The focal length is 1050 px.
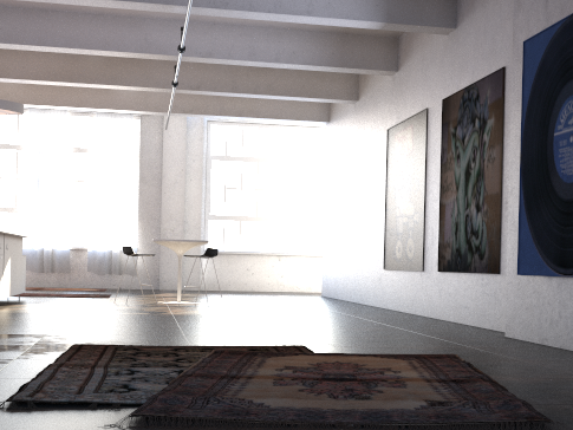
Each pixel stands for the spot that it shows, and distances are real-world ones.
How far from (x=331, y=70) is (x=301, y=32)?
28.0 inches

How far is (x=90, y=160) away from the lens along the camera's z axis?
23.1 metres

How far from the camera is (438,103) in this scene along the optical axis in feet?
42.6

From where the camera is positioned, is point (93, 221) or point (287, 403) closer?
point (287, 403)

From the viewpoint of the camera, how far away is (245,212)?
23.7 metres

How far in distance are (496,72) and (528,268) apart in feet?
8.68

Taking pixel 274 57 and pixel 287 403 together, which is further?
pixel 274 57

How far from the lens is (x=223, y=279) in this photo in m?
23.4

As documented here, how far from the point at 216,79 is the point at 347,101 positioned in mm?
2252

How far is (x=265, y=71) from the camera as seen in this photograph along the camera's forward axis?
1791 centimetres

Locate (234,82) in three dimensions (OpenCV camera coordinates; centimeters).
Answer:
(-85, -222, 1784)

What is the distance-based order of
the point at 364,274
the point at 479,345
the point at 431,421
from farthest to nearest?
the point at 364,274 > the point at 479,345 > the point at 431,421

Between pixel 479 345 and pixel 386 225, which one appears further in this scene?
pixel 386 225

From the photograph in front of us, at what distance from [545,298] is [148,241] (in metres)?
15.3

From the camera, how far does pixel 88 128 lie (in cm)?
2316

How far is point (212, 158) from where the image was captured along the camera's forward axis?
77.5 ft

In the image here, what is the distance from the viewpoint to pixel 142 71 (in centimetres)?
1765

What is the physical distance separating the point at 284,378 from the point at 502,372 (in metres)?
1.55

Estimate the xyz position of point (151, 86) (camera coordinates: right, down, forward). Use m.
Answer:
(-2.19, -2.10, 17.66)

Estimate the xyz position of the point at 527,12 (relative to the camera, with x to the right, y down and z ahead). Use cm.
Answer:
(217, -183, 936)

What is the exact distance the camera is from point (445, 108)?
1265cm

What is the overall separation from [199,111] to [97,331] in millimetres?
11700

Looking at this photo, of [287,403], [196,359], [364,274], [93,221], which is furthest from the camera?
[93,221]
